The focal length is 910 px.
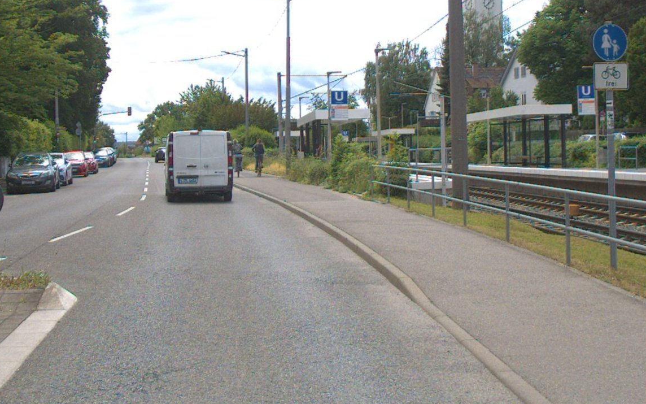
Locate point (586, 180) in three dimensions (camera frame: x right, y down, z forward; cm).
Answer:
(1010, -81, 3560)

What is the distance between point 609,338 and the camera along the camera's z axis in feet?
23.8

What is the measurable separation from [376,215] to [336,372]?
1210cm

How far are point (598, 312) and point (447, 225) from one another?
7.79 m

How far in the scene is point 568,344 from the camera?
7076 millimetres

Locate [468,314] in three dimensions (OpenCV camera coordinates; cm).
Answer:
(129, 95, 826)

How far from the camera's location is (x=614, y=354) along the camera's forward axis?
6692mm

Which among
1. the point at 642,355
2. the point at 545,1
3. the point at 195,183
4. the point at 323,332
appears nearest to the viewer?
the point at 642,355

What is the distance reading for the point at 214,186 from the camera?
24.7 m

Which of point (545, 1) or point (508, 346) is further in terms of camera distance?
point (545, 1)

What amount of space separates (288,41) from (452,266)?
111 feet

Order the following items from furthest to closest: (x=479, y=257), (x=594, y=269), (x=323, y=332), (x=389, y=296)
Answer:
(x=479, y=257) > (x=594, y=269) > (x=389, y=296) > (x=323, y=332)

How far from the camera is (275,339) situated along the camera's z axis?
7349mm

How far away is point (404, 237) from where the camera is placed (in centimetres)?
1390

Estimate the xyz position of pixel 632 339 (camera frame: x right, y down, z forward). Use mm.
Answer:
(2376, 1006, 7244)

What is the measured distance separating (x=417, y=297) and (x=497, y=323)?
5.36ft

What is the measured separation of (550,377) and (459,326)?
169cm

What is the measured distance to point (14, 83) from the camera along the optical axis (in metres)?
40.8

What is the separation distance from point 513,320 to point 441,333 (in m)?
0.77

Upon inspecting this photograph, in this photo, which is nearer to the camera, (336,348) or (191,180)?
(336,348)

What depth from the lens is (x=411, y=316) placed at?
8.36 meters

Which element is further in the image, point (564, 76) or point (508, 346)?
point (564, 76)

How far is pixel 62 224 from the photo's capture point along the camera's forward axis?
1830cm
